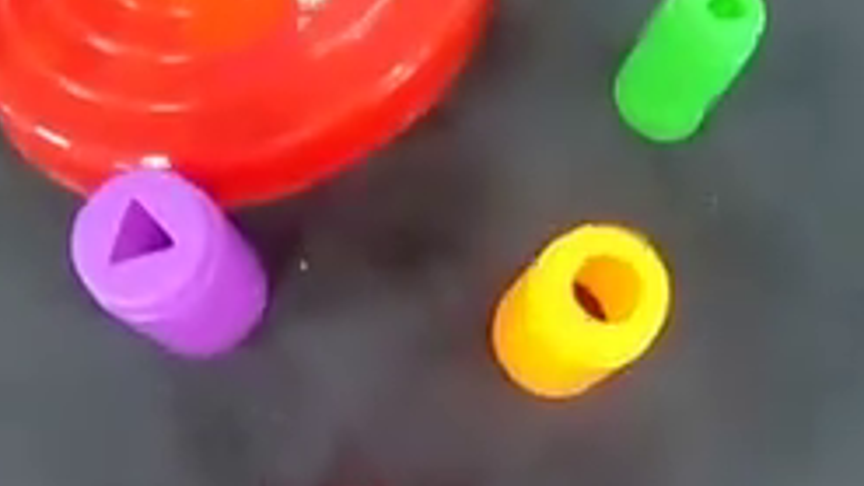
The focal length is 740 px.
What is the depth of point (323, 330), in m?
0.189
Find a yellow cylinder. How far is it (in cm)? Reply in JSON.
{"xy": [585, 274], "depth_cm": 15.3}
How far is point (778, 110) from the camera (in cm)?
21.9
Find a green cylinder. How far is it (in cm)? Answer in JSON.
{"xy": [701, 36], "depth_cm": 16.4}
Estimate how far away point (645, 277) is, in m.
0.144
